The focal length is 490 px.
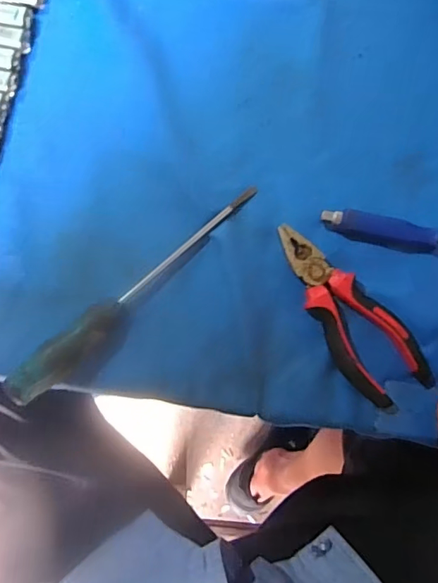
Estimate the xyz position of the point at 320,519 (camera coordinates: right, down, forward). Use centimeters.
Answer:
(12.1, 27.2, 58.5)

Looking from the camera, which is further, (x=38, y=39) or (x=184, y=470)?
(x=184, y=470)

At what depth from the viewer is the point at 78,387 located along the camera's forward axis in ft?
1.339

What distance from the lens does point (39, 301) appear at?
1.360 ft

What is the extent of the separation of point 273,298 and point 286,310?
0.015 meters

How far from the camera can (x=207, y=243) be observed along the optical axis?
1.316 ft

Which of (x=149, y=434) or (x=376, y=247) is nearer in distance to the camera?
(x=376, y=247)

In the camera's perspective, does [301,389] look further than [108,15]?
No

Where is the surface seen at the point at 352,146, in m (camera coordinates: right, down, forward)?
(0.111, -0.122, 0.414)

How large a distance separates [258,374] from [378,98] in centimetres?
25.1

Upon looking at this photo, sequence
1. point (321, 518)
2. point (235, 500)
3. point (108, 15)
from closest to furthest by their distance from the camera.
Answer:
point (108, 15)
point (321, 518)
point (235, 500)

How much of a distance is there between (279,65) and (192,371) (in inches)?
10.57

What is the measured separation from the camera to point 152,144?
0.422m

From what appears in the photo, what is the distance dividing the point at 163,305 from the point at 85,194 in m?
0.120

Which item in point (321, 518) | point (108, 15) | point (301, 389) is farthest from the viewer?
point (321, 518)

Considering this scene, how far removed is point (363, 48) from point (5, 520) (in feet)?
1.838

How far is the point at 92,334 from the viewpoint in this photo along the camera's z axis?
1.263 ft

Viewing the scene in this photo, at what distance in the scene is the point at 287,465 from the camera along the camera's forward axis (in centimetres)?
81.4

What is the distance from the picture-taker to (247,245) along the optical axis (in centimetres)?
40.1

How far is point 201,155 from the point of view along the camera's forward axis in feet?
1.366

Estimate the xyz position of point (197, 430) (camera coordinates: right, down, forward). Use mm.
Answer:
(-43, 284, 1004)

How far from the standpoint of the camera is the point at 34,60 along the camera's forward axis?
0.437 m

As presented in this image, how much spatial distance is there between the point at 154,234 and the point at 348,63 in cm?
21.9
